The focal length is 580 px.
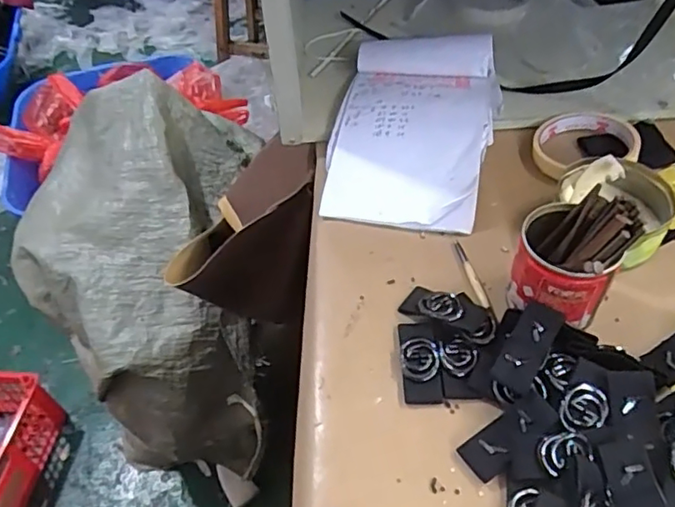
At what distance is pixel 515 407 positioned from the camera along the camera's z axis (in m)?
0.364

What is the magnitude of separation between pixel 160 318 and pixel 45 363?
600mm

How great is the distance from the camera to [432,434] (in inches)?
14.59

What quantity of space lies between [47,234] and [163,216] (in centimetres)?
21.4

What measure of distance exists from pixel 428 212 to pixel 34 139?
1.424m

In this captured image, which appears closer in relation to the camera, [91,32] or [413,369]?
[413,369]

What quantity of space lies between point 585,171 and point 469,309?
0.159 metres

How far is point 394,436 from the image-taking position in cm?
37.2

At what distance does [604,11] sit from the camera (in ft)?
1.906

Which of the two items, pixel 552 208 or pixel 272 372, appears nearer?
pixel 552 208

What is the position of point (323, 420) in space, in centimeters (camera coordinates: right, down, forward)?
(-0.9, 10.9, 38.0)

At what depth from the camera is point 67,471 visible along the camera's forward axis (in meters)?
1.112

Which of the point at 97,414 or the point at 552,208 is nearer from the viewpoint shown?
the point at 552,208

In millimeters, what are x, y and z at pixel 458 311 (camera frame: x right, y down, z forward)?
(85, 40, 409)

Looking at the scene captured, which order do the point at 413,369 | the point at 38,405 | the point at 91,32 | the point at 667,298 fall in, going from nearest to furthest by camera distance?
the point at 413,369
the point at 667,298
the point at 38,405
the point at 91,32

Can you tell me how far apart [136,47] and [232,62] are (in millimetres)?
729

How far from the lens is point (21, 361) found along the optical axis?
1.296 metres

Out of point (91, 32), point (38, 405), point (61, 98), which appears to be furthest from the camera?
point (91, 32)

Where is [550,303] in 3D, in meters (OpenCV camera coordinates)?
(0.141, 0.033, 0.388)

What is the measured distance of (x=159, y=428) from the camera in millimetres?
875

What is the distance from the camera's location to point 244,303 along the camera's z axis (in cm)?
74.0

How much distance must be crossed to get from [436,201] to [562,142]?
0.167 meters

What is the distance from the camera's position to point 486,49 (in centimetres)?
59.4
